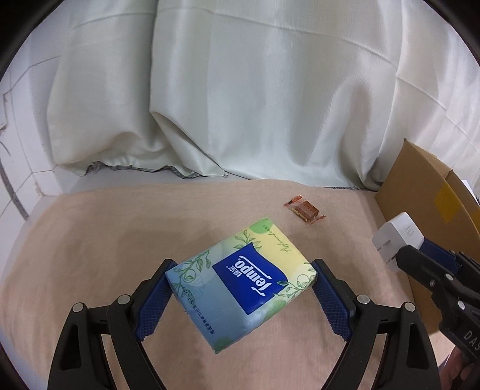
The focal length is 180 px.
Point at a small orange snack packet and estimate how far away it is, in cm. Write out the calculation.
Position in the image: (304, 208)
Opposite edges: (291, 199), (318, 220)
Size in pixels = √((318 − 291)² + (220 − 199)²) = 34 px
True size ≈ 5.9 cm
Distance = focal length × true size / size in pixels = 180 × 5.9 / 34 = 31.2 cm
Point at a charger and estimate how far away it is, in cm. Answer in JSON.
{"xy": [397, 240], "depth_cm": 10.1}
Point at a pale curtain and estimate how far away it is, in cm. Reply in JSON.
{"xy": [240, 105], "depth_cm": 27.5}
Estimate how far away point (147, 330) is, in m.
0.064
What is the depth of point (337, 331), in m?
0.066
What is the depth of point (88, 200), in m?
0.274
